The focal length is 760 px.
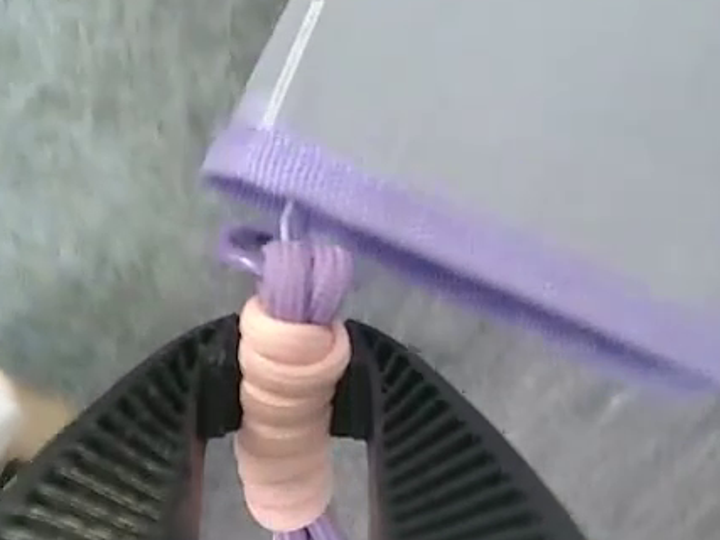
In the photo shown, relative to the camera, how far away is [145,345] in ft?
0.86

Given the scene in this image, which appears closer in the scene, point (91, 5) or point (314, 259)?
point (314, 259)

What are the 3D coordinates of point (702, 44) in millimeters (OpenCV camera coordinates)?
(101, -67, 225)

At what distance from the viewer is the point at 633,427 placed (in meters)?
0.25

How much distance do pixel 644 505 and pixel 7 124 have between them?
0.811 ft

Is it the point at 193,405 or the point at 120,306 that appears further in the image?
the point at 120,306

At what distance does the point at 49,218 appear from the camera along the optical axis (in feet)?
0.85

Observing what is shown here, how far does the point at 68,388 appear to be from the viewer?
0.27m

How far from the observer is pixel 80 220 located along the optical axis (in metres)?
0.26

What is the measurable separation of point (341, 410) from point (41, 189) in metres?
0.18

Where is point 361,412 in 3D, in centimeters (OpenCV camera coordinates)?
(0.0, 2.2, 12.0)

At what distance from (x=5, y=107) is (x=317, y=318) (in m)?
0.18

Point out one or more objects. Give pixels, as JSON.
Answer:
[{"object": "translucent pouch", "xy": [580, 98]}]

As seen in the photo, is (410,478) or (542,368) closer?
(410,478)

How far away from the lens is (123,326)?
10.34 inches

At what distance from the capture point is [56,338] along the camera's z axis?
0.872ft

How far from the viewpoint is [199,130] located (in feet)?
0.82
